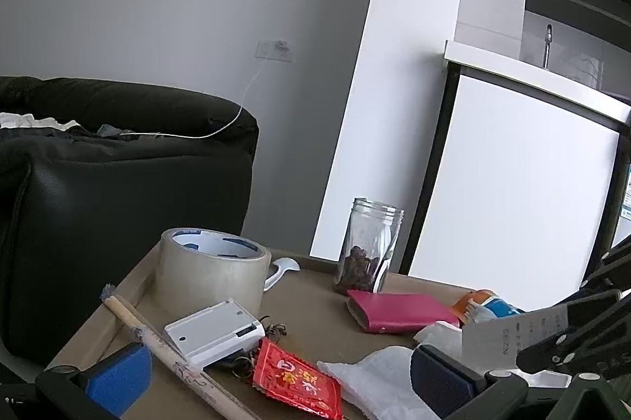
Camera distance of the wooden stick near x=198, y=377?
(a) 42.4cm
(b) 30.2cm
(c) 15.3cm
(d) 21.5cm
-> d
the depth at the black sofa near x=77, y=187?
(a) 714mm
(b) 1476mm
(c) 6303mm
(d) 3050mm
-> a
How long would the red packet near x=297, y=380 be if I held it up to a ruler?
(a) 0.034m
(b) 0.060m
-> b
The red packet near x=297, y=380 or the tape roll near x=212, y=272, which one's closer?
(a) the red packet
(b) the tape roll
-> a
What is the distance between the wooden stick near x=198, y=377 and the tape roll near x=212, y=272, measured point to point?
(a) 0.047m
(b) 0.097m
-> b
